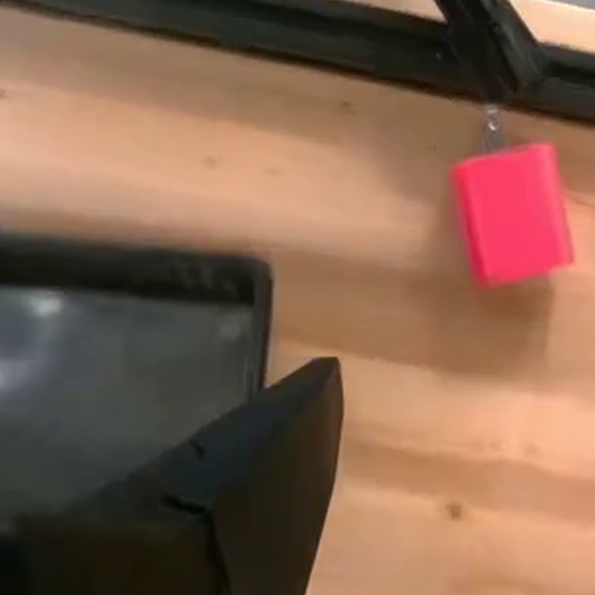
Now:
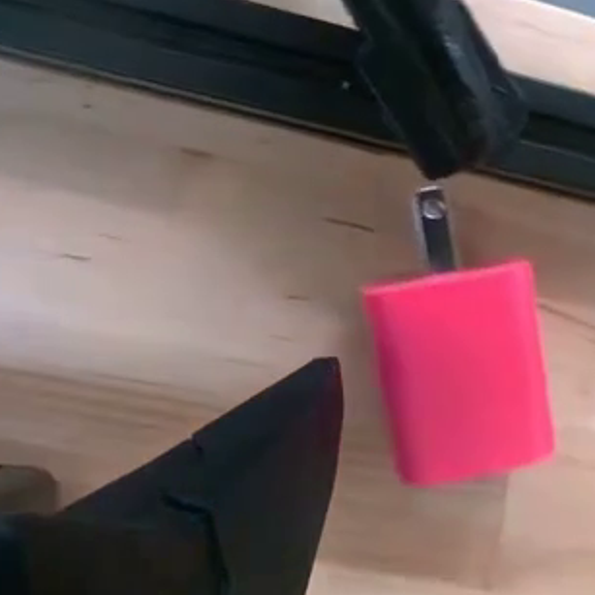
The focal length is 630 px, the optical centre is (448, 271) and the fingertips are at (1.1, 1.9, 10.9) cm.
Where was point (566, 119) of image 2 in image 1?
[576, 68]
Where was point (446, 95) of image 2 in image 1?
[498, 49]
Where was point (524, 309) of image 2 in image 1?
[550, 172]
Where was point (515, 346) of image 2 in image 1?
[545, 194]
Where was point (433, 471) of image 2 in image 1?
[494, 273]
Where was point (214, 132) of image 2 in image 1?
[359, 92]
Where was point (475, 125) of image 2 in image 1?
[516, 66]
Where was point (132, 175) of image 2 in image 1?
[307, 119]
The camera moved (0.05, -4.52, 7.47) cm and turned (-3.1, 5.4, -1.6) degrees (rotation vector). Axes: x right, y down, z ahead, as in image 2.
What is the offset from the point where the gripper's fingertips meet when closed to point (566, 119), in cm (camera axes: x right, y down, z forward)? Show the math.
Same point in image 1: (576, 68)
Lens distortion: small
Corrected for the turn = (576, 68) rotated by (3.1, -5.4, 1.6) degrees = (523, 36)
Disparity in y = 36 − 119 = -83 px
Pixels from centre = 36 − 271 = -235 px
Depth = (focal length × move down − pixels from centre × move ahead) ÷ disparity = (630 × (-4.52) − (-235) × 7.47) ÷ (-83) = (-2847.6 − (-1755.45)) ÷ (-83) = -1092.15 ÷ (-83) = 13.2 cm
Right of the camera = (x − centre x) × depth ÷ focal length = (566 − 448) × 13.2 ÷ 630 = 2.5 cm
Down from the camera = (y − centre y) × depth ÷ focal length = (119 − 271) × 13.2 ÷ 630 = -3.2 cm
Offset = (right, down, depth) − fingertips = (2.5, -3.2, 13.2) − (1.1, 1.9, 10.9) = (1.4, -5.1, 2.3) cm
Between the fingers? no
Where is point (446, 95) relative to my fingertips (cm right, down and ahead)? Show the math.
Same point in image 1: (498, 49)
Lens distortion: small
Corrected for the turn = (498, 49) rotated by (3.1, -5.4, 1.6) degrees = (446, 11)
Disparity in y = 11 − 95 = -84 px
Pixels from centre = 11 − 271 = -260 px
Depth = (focal length × move down − pixels from centre × move ahead) ÷ disparity = (630 × (-4.52) − (-260) × 7.47) ÷ (-84) = (-2847.6 − (-1942.2)) ÷ (-84) = -905.4 ÷ (-84) = 10.8 cm
Right of the camera = (x − centre x) × depth ÷ focal length = (446 − 448) × 10.8 ÷ 630 = 0.0 cm
Down from the camera = (y − centre y) × depth ÷ focal length = (95 − 271) × 10.8 ÷ 630 = -3.0 cm
Offset = (right, down, depth) − fingertips = (0.0, -3.0, 10.8) − (1.1, 1.9, 10.9) = (-1.1, -4.9, -0.1) cm
Between the fingers? no
